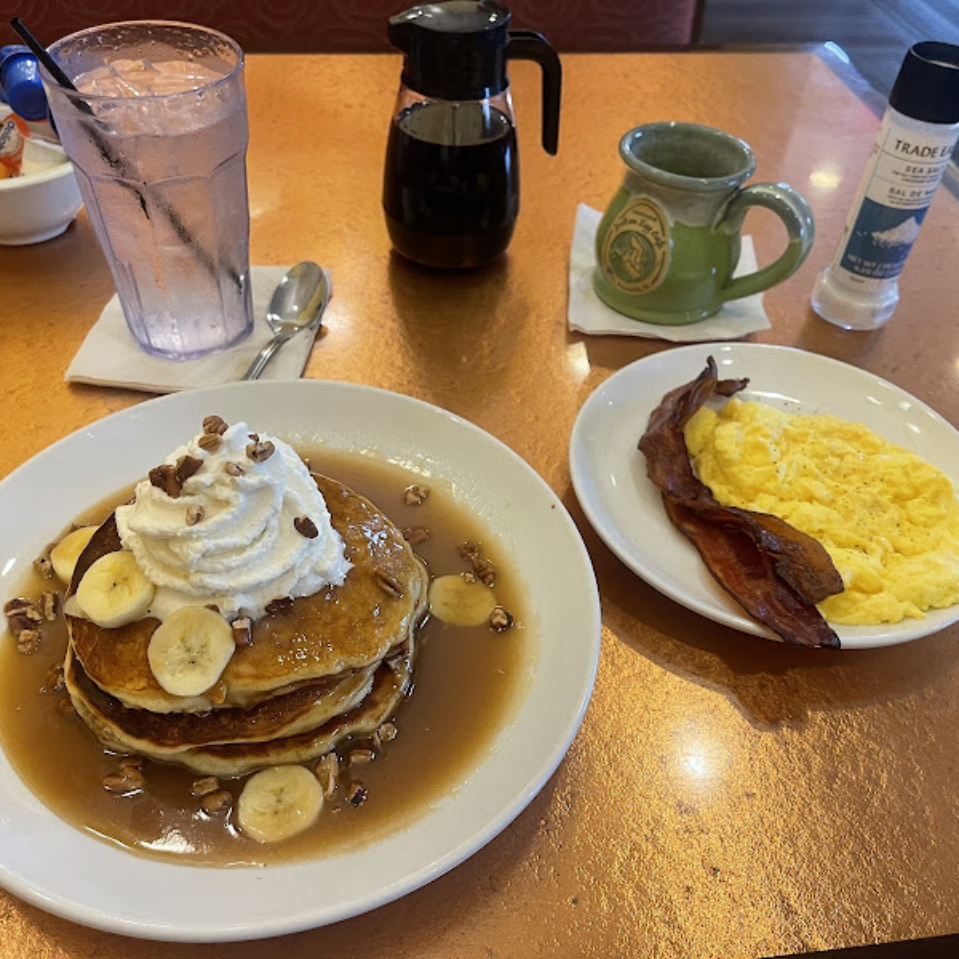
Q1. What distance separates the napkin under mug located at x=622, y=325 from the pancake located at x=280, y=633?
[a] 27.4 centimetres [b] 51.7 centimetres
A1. a

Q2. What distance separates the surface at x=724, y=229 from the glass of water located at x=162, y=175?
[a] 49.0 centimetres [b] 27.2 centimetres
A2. b

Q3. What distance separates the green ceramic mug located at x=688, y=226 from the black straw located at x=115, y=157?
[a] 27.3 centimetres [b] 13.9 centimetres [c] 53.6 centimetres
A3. a

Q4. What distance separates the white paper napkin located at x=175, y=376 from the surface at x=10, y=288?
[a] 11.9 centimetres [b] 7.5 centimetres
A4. a

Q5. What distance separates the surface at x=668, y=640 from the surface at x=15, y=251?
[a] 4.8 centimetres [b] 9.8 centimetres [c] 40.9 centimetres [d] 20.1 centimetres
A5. c

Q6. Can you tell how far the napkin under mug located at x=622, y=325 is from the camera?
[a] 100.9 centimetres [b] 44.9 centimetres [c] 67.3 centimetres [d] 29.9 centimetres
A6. c

